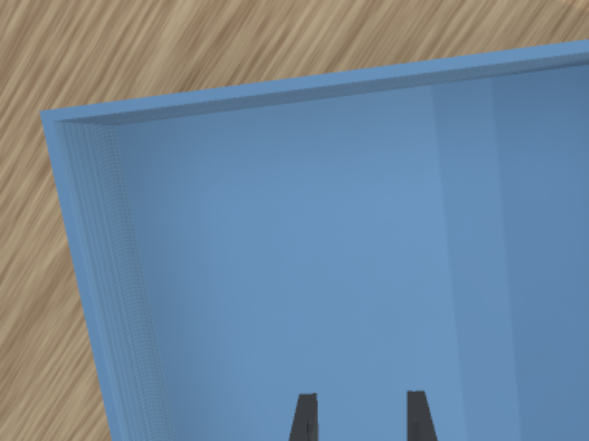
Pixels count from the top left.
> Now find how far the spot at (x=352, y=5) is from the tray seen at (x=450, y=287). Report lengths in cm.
11.5cm
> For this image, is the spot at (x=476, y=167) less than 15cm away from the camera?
no
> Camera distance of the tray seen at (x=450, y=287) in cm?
22.3cm
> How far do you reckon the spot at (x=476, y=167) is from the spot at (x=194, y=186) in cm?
11.1cm
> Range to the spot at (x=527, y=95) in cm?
20.9cm
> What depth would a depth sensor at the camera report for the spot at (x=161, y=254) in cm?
24.0cm
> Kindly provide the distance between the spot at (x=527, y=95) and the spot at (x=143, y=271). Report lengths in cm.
16.7cm
